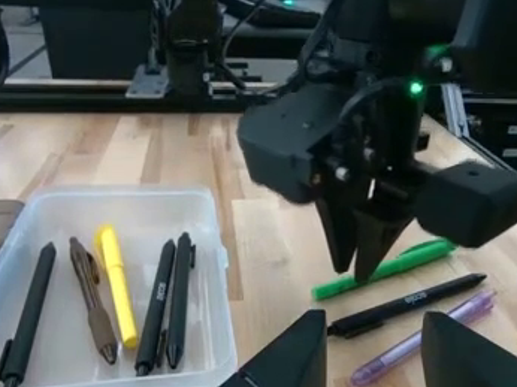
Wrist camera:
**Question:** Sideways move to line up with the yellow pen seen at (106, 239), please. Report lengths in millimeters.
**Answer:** Left 177 mm.

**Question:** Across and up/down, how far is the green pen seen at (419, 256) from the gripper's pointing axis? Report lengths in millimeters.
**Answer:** Right 62 mm / down 91 mm.

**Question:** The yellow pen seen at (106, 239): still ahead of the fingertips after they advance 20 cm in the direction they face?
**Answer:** Yes.

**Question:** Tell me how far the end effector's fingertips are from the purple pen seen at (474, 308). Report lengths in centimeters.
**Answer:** 24.8 cm.

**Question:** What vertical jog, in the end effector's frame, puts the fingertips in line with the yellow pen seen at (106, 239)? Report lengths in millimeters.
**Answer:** Down 62 mm.

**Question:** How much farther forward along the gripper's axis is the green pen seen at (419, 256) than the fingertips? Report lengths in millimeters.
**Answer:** 281 mm.

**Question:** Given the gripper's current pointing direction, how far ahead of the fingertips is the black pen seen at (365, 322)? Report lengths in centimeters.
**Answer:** 19.9 cm.

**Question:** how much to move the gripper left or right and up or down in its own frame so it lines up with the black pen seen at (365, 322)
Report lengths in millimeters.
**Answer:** Right 12 mm / down 107 mm.

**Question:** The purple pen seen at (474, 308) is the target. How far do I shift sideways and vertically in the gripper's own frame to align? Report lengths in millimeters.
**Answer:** Right 89 mm / down 102 mm.

